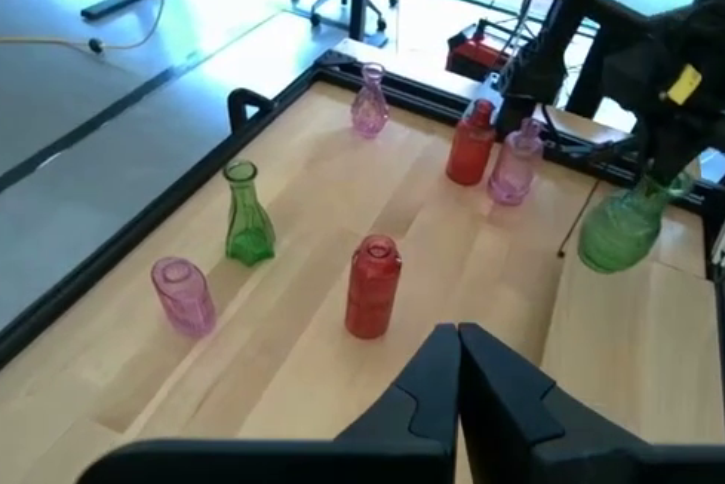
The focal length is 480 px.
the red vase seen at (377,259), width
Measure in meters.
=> 0.046 m.
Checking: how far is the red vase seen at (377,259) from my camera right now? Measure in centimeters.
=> 47.0 cm.
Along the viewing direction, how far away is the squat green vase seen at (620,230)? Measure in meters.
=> 0.481 m.
